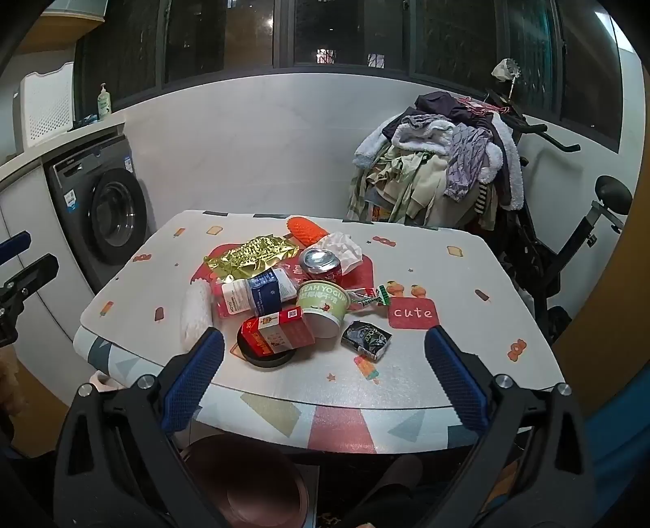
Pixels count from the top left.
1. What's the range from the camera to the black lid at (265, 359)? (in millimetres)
Estimated at 323 mm.
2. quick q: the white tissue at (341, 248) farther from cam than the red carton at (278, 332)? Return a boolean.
True
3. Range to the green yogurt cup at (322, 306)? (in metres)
Estimated at 0.337 m.
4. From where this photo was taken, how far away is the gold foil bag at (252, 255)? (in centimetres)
That's 35.6 cm.
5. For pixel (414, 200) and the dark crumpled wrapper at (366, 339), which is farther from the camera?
pixel (414, 200)
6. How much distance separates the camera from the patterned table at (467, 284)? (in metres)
I'd say 0.475 m.
